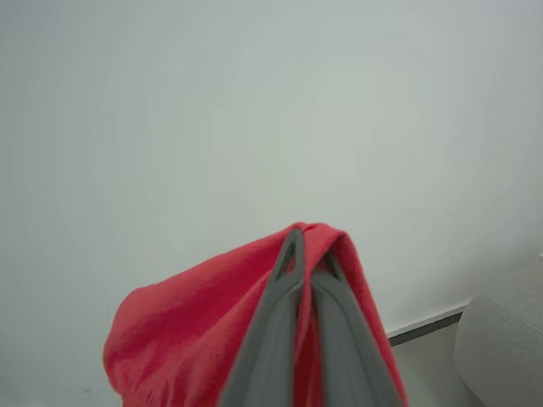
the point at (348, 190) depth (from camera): 0.657 m
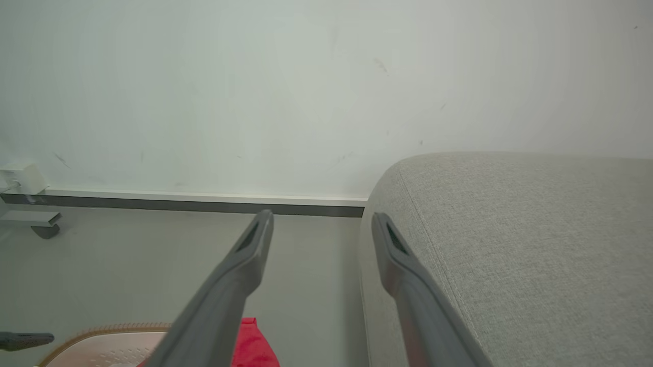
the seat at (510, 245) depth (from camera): 0.224 m
